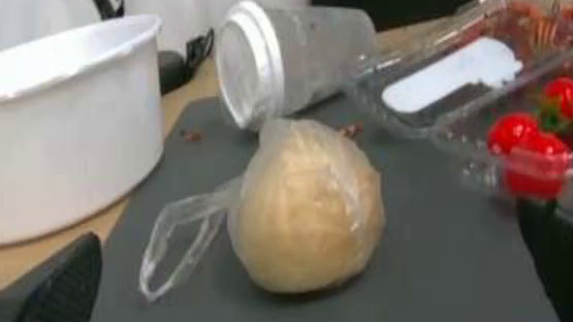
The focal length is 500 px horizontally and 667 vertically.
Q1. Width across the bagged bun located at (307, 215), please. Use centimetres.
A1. About 7.4 centimetres.

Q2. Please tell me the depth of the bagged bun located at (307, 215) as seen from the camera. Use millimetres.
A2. About 242 millimetres.

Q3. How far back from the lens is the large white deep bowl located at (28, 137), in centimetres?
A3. About 35.1 centimetres.

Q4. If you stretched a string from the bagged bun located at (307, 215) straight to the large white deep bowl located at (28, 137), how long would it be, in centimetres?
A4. About 21.9 centimetres.

